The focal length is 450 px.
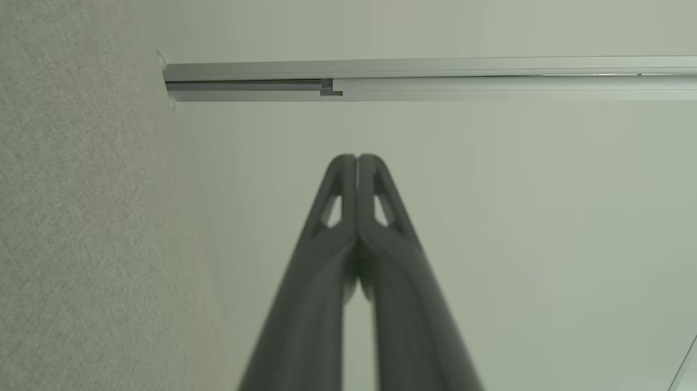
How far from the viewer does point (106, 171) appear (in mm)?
275

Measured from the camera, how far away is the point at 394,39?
24.15 inches

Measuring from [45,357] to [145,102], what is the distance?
0.584 feet

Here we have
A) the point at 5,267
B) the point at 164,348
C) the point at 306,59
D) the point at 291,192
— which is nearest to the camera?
the point at 5,267

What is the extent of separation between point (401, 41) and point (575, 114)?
0.291m

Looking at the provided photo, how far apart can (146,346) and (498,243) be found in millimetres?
612

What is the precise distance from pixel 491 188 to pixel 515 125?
0.365ft

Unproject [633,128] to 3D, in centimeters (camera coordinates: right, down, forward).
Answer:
(43.9, -10.3, 66.5)

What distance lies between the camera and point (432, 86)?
0.636 m

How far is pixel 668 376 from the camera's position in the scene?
97.0 cm

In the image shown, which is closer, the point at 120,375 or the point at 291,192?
the point at 120,375

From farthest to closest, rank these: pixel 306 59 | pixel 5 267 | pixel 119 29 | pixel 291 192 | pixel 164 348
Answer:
pixel 291 192
pixel 306 59
pixel 164 348
pixel 119 29
pixel 5 267

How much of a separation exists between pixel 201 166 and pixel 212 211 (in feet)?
0.289

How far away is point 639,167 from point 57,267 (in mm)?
774

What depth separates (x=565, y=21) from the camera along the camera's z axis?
22.98 inches

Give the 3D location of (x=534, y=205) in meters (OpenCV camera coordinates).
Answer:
(0.309, 0.016, 0.742)

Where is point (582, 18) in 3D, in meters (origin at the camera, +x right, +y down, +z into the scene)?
(0.323, -0.242, 0.579)

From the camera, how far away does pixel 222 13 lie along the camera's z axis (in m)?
0.598

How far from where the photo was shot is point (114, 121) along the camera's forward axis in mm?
285

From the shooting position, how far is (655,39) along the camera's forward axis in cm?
59.1

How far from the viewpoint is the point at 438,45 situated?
2.018ft

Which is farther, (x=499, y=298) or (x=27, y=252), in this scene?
(x=499, y=298)

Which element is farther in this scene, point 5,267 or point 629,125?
point 629,125
